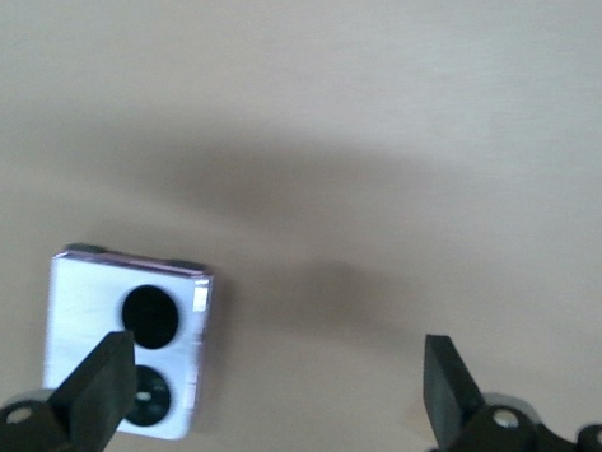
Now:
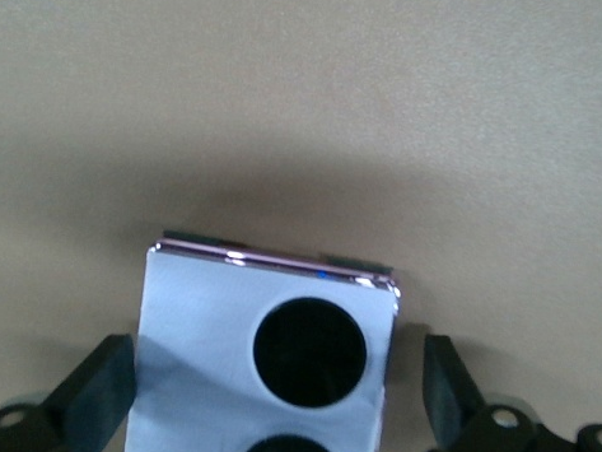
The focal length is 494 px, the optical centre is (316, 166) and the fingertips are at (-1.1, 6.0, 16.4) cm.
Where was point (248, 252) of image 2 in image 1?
[121, 257]
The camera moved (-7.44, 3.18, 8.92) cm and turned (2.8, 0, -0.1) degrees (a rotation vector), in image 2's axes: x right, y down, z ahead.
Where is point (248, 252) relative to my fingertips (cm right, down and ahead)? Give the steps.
In image 1: (121, 257)
Lens distortion: small
With the camera's turn undone = (121, 257) rotated by (-2.8, 0, 0.1) degrees = (119, 282)
Disparity in x = 119 − 248 = -129 px
Pixels from centre = 119 − 316 = -197 px
Depth = (focal length × move right − pixels from centre × move ahead) ÷ disparity = (494 × (-7.44) − (-197) × 8.92) ÷ (-129) = (-3675.36 − (-1757.24)) ÷ (-129) = -1918.12 ÷ (-129) = 14.9 cm
Right of the camera = (x − centre x) × depth ÷ focal length = (248 − 316) × 14.9 ÷ 494 = -2.1 cm
Down from the camera = (y − centre y) × depth ÷ focal length = (252 − 166) × 14.9 ÷ 494 = 2.6 cm
Offset = (right, down, depth) − fingertips = (-2.1, 2.6, 14.9) − (-1.1, 6.0, 16.4) = (-1.0, -3.4, -1.5) cm
Between the fingers? no
